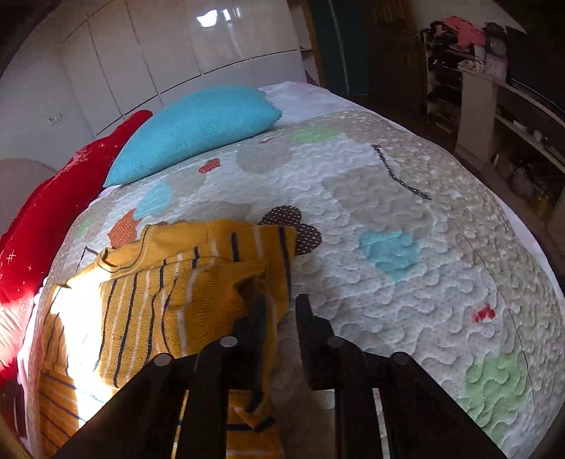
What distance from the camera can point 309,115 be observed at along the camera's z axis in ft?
1.526

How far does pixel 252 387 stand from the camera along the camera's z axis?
0.065 metres

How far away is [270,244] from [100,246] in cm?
36.0

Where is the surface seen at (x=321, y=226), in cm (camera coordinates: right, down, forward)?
(4.3, -1.7, 21.6)

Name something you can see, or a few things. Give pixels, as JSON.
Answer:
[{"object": "sweater", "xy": [148, 303]}]

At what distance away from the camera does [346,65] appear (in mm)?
2082

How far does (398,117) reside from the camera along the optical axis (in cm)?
168.1

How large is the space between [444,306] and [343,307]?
3.40 inches

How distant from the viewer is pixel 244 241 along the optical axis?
18.8 centimetres

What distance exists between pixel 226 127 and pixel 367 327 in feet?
1.324

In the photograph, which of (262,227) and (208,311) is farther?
(262,227)

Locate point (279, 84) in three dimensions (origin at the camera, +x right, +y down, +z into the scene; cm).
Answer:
(0.5, -81.8, 89.8)

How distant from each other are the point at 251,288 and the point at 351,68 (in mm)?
3268

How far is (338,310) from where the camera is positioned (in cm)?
15.6

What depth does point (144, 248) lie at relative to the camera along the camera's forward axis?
0.237 meters

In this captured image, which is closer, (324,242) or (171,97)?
(324,242)

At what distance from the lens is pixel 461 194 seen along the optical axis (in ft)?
0.608

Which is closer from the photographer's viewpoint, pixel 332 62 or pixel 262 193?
pixel 262 193
